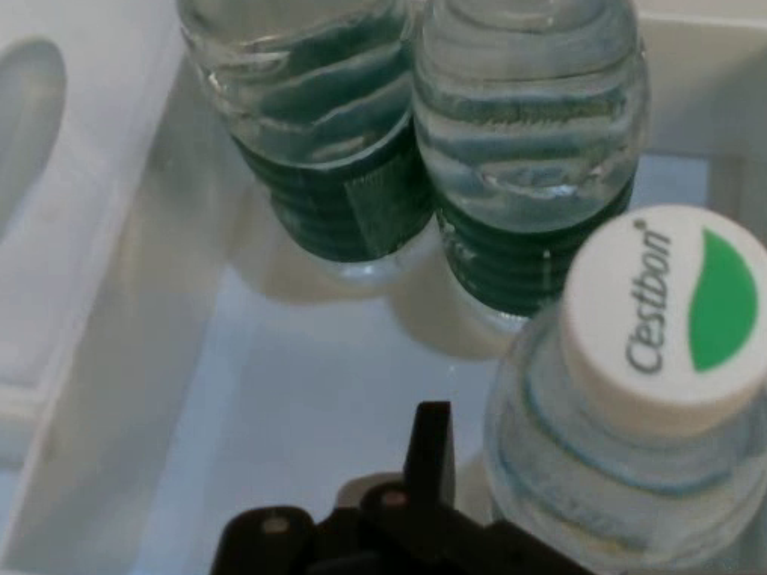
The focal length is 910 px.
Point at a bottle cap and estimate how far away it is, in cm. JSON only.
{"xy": [672, 310], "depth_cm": 13.1}
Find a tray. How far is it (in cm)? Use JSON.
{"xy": [233, 385], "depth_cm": 33.0}
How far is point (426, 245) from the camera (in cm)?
32.8
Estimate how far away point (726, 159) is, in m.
0.353
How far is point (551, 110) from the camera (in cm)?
20.4
